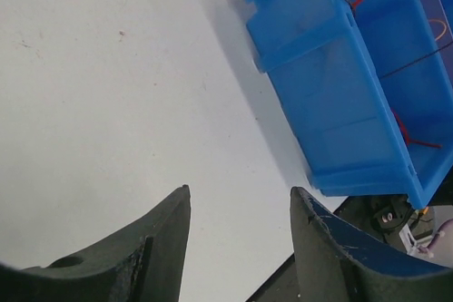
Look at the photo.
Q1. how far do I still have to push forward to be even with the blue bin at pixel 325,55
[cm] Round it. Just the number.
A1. 18

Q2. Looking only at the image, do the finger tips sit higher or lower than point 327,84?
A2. lower

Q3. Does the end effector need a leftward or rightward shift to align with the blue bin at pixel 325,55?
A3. right

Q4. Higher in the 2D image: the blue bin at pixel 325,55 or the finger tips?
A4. the blue bin at pixel 325,55

